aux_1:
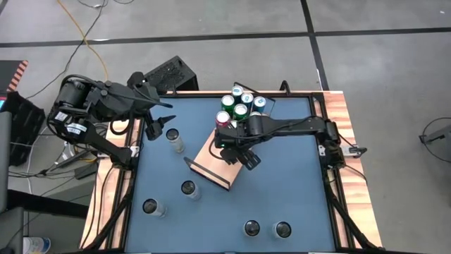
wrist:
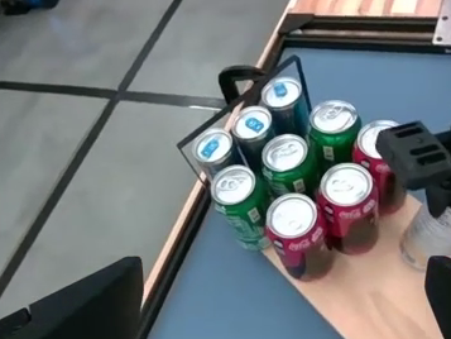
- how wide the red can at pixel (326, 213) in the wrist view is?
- 6.0cm
